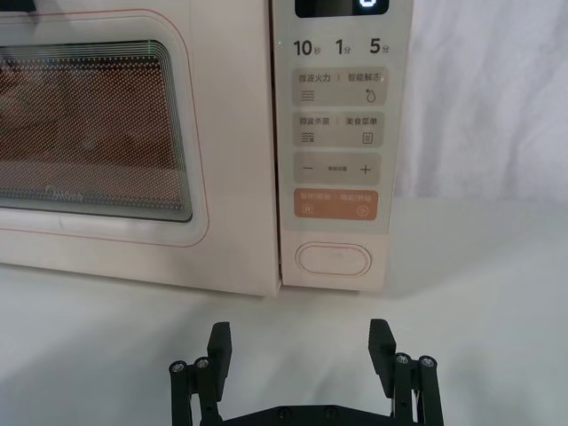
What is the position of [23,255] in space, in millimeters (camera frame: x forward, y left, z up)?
(325, 244, -37)

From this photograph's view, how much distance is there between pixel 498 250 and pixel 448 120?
0.23m

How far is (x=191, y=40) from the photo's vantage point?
8.59 inches

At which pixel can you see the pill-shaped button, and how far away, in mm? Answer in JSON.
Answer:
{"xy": [333, 261], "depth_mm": 269}

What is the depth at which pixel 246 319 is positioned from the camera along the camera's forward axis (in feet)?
0.89

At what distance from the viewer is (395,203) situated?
0.46 meters

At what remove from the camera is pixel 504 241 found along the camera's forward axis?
36.8 cm

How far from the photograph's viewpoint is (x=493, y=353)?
0.779 ft

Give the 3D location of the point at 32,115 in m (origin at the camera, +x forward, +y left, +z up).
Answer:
(0.266, 0.193, 0.077)

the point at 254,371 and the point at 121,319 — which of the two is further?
the point at 121,319

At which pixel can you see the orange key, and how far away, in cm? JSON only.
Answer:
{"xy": [336, 204], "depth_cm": 24.8}

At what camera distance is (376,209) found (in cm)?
24.5

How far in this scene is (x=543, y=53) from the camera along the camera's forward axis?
1.492 ft

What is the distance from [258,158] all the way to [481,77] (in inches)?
15.78

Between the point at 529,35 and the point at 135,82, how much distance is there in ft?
1.61

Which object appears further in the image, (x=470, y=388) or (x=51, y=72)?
(x=51, y=72)

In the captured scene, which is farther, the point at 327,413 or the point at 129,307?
the point at 129,307

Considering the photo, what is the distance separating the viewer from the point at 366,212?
247 millimetres

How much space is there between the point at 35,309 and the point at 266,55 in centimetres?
27.1
